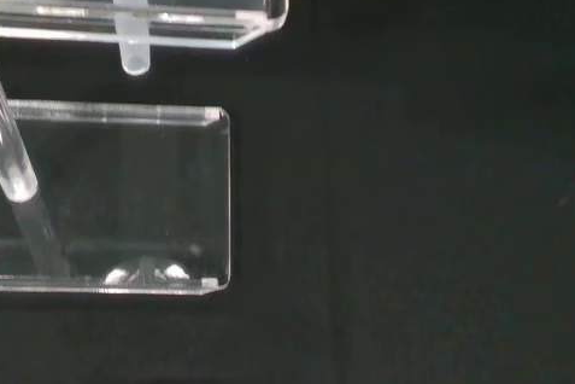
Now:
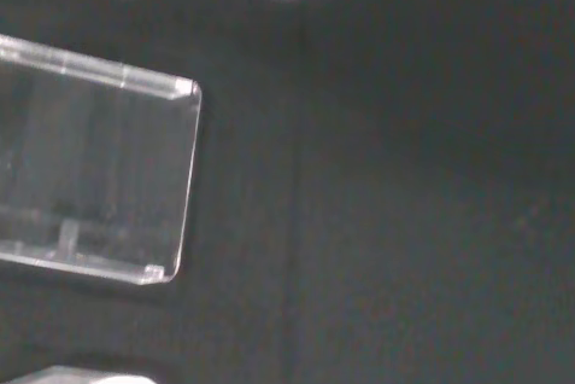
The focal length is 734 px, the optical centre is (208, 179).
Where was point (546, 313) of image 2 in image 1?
out of view
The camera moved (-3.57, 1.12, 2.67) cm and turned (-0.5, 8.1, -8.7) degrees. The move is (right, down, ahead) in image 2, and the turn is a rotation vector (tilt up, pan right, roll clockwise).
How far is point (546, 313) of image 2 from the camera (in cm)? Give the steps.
Match in image 1: out of view, so can't triangulate
Estimated depth ~ 34.9 cm
